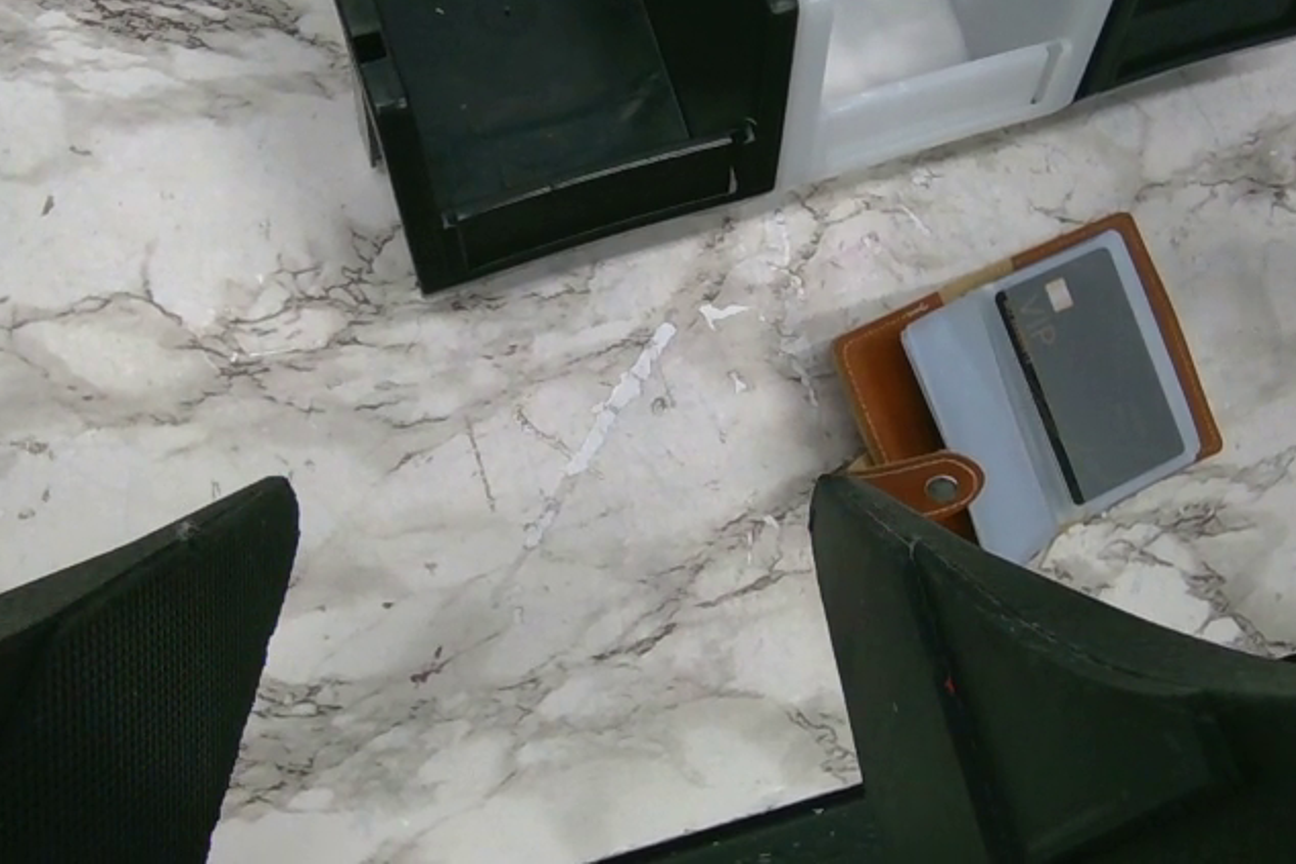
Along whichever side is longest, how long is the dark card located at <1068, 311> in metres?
0.084

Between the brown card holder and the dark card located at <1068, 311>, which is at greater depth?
dark card

